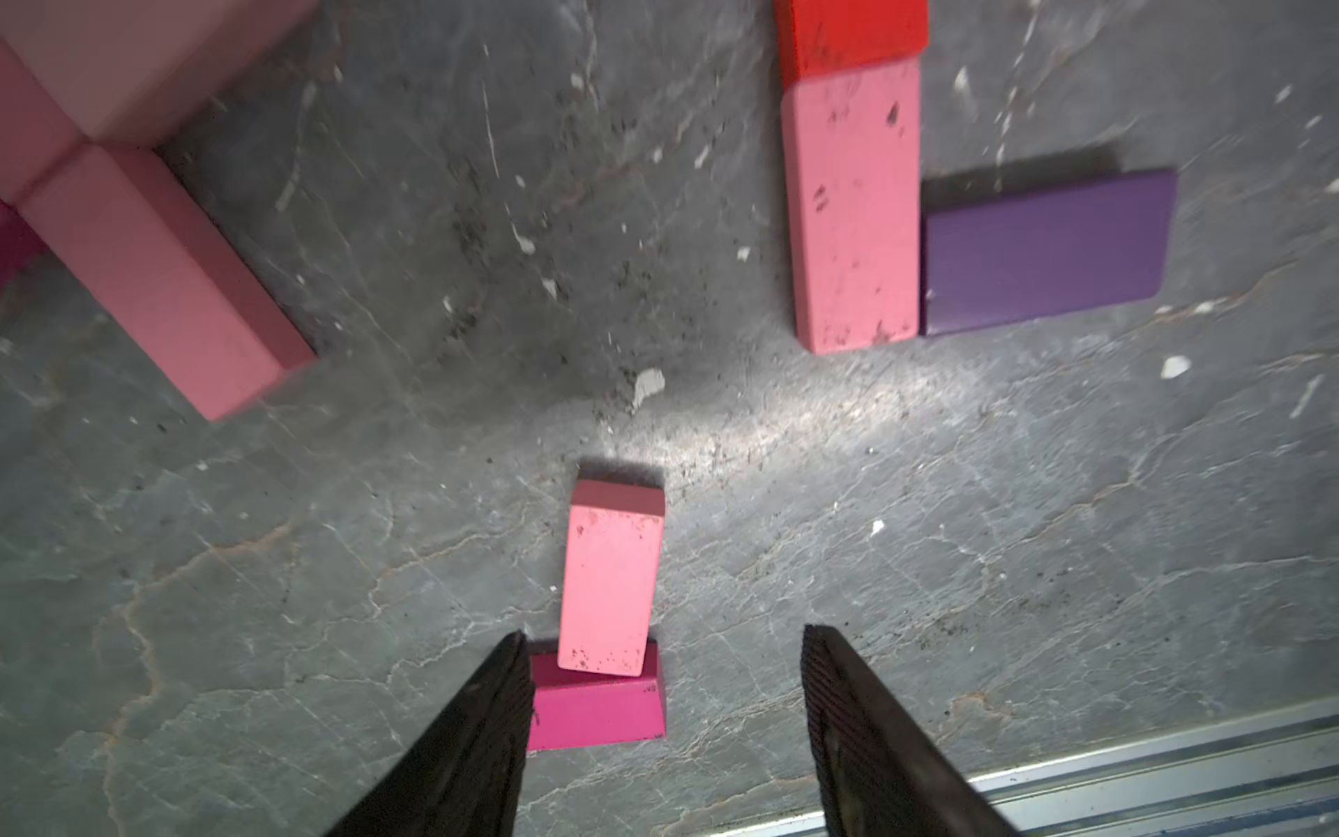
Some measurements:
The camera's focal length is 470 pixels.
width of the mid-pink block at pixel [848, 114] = 3 cm
